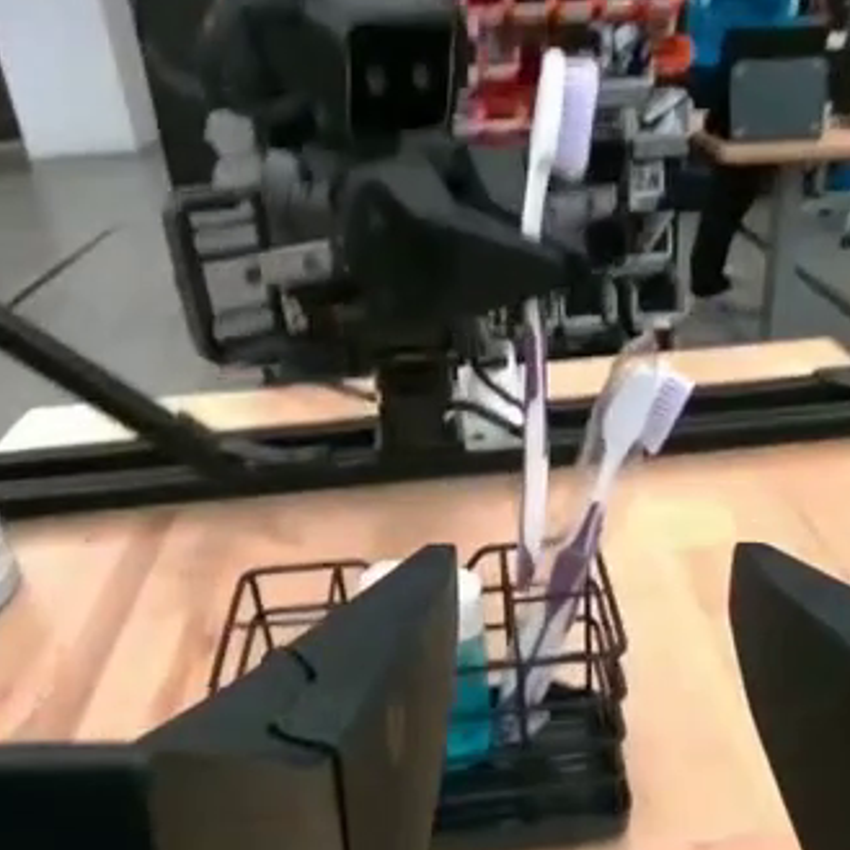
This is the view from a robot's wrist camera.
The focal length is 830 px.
* **gripper tip distance to the toothbrush at (649, 399):** 19.7 cm
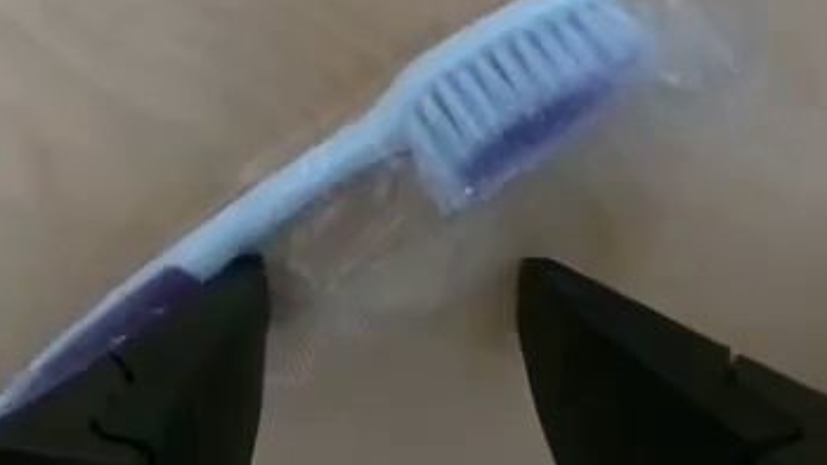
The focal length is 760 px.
* **gripper tip distance to the toothbrush:** 3.1 cm
